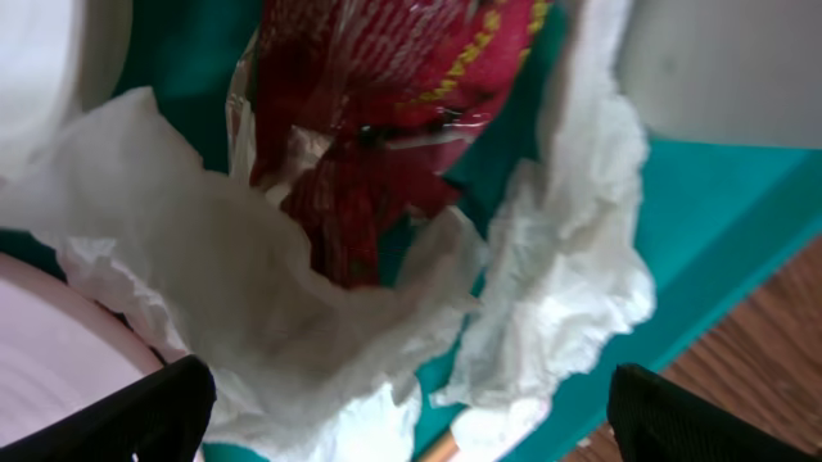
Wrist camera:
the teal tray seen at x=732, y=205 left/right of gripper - right
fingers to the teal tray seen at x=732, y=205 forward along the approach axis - 72mm
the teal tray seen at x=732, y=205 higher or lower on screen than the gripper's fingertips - higher
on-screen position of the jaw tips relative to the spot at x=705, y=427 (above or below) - above
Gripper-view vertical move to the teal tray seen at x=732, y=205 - up
